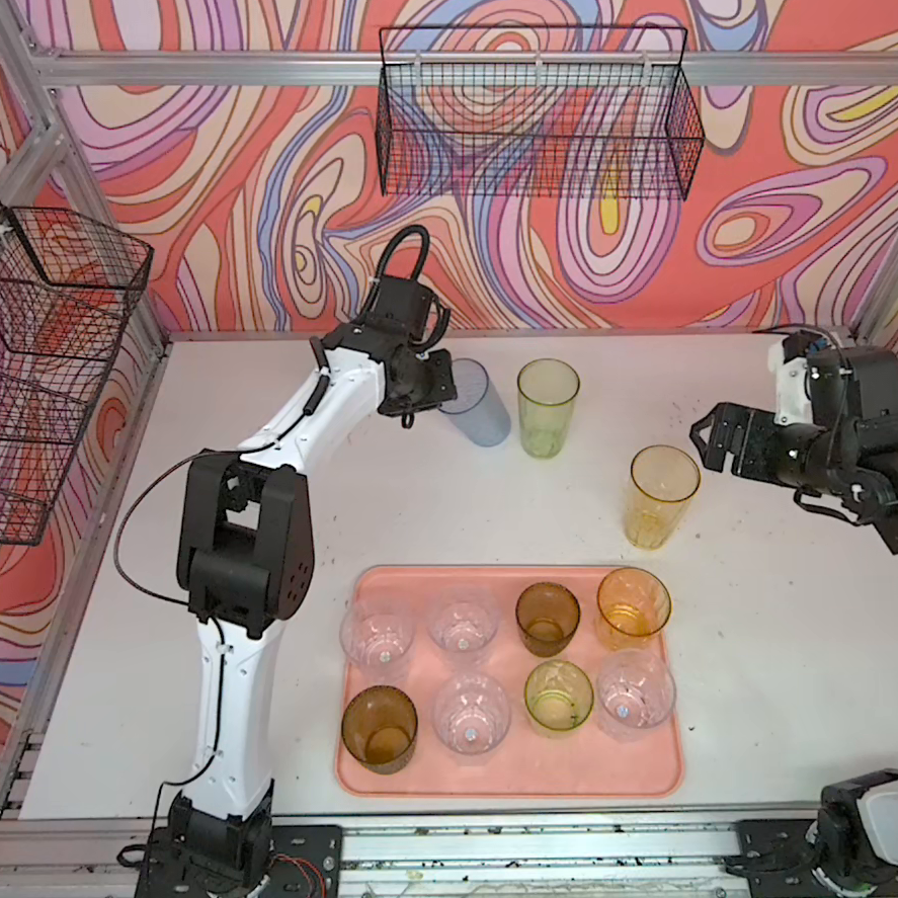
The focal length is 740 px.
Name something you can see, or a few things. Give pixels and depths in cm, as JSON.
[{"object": "short bright green cup", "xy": [558, 685], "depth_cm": 84.6}, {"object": "short yellow cup", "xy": [633, 605], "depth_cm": 91.7}, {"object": "clear cup", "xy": [637, 695], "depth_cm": 85.3}]
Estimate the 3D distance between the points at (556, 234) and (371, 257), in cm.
29.0
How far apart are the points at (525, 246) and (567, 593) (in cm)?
55.2
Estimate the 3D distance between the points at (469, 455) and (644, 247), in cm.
42.5
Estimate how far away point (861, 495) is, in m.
0.545
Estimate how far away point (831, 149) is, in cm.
102.6
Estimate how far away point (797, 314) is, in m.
1.258
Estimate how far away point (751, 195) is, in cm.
107.8
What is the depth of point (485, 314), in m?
1.252
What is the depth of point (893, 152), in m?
1.026
